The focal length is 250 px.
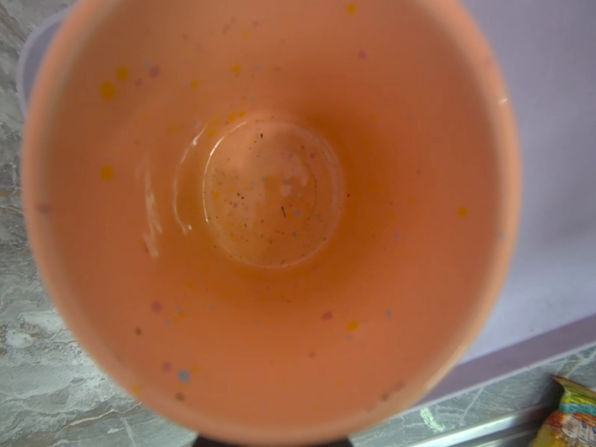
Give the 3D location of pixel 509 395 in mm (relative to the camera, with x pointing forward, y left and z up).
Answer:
(197, -149, -114)

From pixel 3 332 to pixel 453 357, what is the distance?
0.818 feet

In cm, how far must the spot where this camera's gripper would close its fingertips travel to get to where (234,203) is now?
7.0

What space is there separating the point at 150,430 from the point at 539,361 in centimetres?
26.4

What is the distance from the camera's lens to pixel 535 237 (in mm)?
168

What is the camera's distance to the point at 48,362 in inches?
6.13

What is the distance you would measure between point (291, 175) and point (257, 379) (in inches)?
3.54

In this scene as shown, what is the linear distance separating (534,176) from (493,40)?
0.247ft

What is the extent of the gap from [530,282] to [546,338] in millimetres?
38

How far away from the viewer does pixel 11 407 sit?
0.524 ft

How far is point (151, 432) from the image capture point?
0.175m

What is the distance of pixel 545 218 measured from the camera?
16.6 centimetres

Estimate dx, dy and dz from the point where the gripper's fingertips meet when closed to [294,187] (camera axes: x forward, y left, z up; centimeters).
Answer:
(3.5, -0.7, 6.7)

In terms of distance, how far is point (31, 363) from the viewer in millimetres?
155

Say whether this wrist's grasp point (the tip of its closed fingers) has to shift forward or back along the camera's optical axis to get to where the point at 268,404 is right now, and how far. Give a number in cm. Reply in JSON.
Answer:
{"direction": "back", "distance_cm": 3.9}

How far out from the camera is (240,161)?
12.5 cm

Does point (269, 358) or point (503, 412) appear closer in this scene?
point (269, 358)

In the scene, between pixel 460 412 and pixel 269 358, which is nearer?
pixel 269 358

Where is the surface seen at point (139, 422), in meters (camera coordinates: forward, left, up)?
(0.172, 0.115, -0.135)

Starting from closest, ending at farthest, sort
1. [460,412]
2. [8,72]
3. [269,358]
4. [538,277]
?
1. [269,358]
2. [8,72]
3. [538,277]
4. [460,412]

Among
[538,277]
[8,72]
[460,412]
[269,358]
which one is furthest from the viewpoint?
[460,412]

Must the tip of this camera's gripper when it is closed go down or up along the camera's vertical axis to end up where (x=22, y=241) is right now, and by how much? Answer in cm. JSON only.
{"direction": "up", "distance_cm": 3.8}

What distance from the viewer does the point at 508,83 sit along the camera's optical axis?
146mm

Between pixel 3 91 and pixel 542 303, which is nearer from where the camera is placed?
pixel 3 91

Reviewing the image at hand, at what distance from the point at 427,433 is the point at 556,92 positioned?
8.72 inches

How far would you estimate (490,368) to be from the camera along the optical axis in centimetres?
17.8

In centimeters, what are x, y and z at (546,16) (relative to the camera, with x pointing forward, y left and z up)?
(14.1, -12.6, 10.0)
